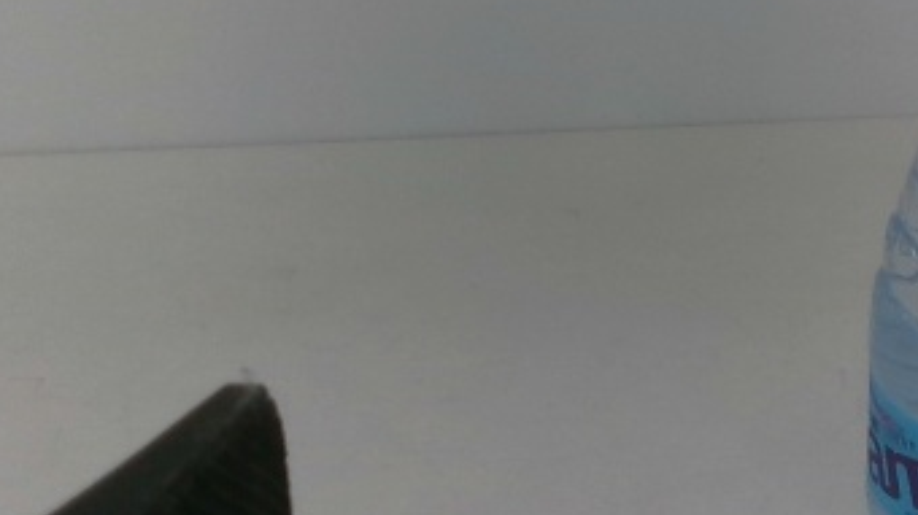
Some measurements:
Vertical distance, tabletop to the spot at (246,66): 3.2 centimeters.
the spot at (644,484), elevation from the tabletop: 0.0 centimeters.
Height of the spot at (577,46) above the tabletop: 4.2 centimeters.
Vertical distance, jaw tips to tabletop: 18.4 centimeters.
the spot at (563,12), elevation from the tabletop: 6.1 centimeters.
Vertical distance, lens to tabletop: 26.3 centimeters.
